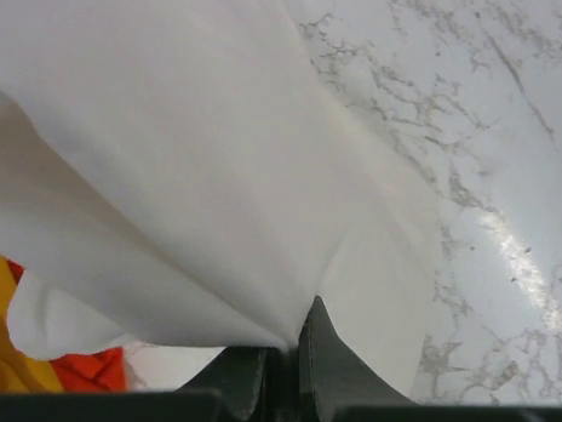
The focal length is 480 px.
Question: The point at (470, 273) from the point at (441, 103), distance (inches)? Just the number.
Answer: 4.8

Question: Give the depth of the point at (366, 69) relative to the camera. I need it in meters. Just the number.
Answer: 0.340

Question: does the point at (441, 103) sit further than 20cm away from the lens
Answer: Yes

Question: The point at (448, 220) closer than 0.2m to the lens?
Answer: No

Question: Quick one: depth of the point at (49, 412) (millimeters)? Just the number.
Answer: 33

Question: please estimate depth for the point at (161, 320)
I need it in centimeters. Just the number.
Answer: 11.2

